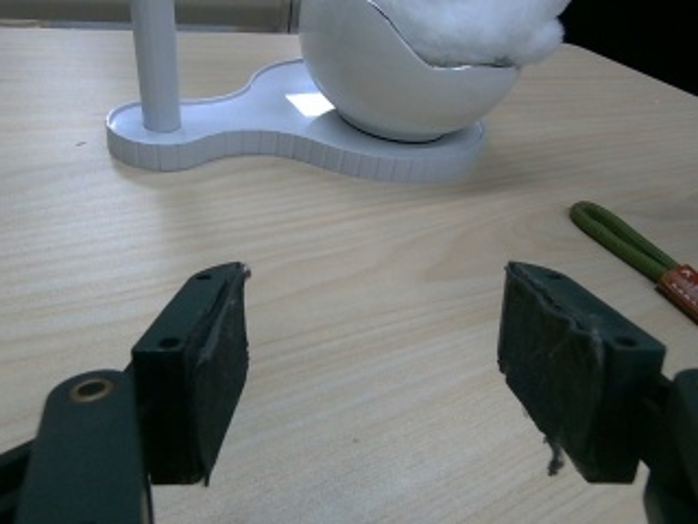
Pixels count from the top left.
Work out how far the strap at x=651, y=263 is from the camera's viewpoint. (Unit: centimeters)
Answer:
24.8 centimetres.
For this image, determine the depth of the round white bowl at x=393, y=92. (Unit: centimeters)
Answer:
24.8 centimetres.
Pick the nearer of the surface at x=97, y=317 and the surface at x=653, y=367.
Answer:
The surface at x=653, y=367.
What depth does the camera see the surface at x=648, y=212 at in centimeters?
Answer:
31.0 centimetres.
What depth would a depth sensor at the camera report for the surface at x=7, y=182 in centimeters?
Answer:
21.3 centimetres.
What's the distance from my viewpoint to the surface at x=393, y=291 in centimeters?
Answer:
20.7 centimetres.
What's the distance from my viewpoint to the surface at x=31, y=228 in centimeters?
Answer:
19.2 centimetres.
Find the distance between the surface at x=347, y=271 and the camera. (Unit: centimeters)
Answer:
21.1 centimetres.
